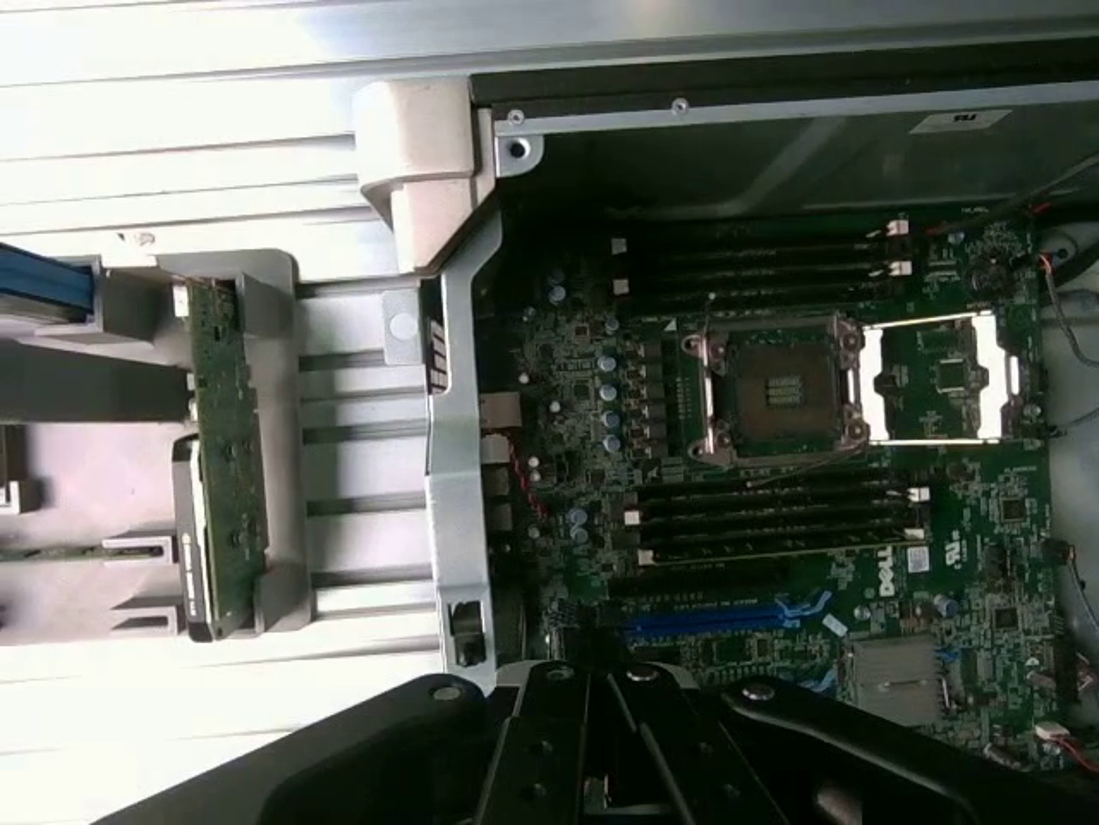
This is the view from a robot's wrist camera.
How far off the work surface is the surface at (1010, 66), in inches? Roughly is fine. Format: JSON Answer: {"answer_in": 6}
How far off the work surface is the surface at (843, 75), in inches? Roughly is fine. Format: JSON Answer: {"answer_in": 6}
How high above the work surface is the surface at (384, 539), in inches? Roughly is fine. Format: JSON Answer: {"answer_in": 0}
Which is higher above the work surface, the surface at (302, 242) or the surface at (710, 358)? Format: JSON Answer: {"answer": "surface at (710, 358)"}
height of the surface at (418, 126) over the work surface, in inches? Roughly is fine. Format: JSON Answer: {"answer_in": 7}
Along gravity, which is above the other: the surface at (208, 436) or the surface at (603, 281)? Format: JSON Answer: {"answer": "surface at (208, 436)"}
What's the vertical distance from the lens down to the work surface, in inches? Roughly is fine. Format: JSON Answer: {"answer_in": 15}
